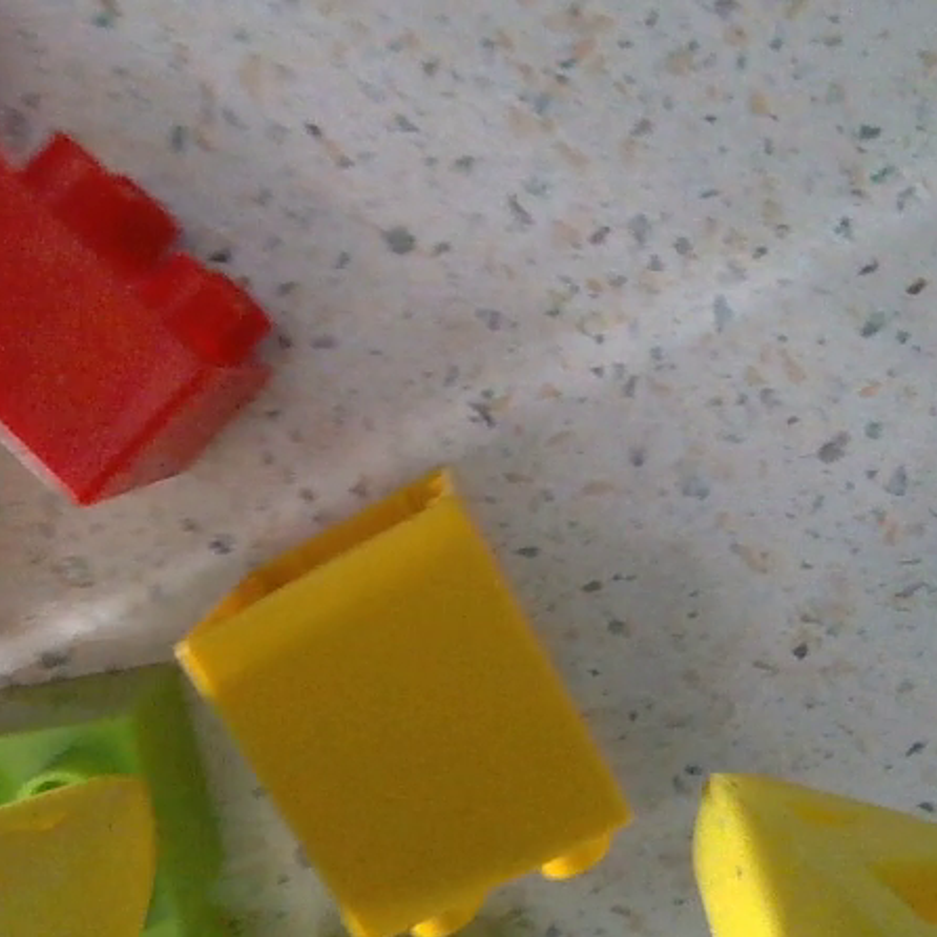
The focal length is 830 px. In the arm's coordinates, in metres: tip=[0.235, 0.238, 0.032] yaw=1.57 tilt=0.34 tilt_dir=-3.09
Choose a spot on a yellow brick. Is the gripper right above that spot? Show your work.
Yellow brick: pixel (398, 717)
Going straight down, the gripper lands at: (422, 818)
Gap right in the image ~ -0.003 m
Gap up in the image ~ 0.015 m
Image right, in the arm's axes = (cos(yaw), sin(yaw)) = (cos(1.57), sin(1.57)) = (0.001, 1.000)
Image up, in the arm's axes = (-sin(yaw), cos(yaw)) = (-1.000, 0.001)
Move = gap right * image right + gap up * image up = -0.003 * (0.001, 1.000) + 0.015 * (-1.000, 0.001) = (-0.015, -0.003) m
New position = tip + move = (0.235, 0.238) + (-0.015, -0.003) = (0.220, 0.235) m
Distance to move = sqrt((-0.015)**2 + (-0.003)**2) = 0.015 m
Lined up (within 0.02 m)? 0.015 < 0.02, so yes
